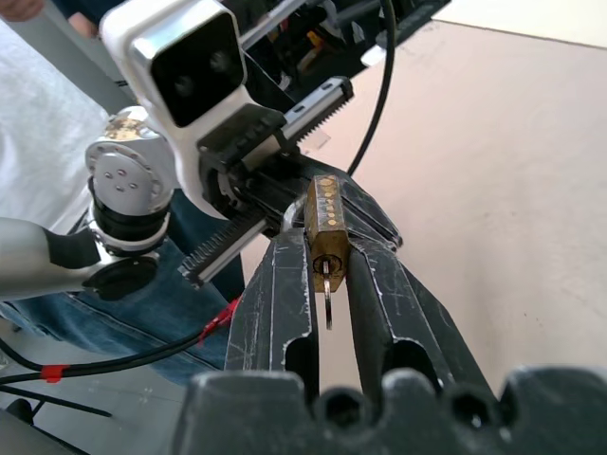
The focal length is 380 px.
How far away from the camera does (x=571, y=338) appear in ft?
0.635

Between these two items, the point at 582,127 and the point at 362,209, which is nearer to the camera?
the point at 362,209

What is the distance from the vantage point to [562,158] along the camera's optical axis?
0.265 metres

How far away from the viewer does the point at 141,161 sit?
23.5cm

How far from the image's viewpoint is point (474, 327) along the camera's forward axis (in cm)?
22.8

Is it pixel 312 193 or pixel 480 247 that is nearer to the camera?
pixel 312 193

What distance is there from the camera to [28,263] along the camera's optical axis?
0.273m

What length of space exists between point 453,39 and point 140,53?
472 mm

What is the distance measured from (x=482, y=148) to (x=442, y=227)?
87mm

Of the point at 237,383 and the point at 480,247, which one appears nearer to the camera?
the point at 237,383

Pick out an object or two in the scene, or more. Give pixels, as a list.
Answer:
- key [326,293]

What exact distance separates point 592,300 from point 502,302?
44 millimetres

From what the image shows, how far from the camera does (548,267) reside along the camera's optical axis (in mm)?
223

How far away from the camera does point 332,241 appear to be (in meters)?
0.091

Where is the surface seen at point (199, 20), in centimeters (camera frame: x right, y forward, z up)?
(-3.6, 13.5, 7.5)

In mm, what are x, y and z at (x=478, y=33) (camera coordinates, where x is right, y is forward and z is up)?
(221, 456, 238)

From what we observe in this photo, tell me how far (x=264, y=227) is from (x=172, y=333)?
0.505m

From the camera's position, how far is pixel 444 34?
0.506 m
